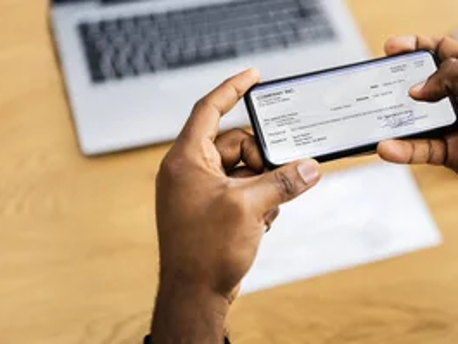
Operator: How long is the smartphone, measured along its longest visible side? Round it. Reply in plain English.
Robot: Probably 6 inches.
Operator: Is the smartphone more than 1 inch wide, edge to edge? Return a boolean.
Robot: true
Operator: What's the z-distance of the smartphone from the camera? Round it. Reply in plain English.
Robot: 42 inches.
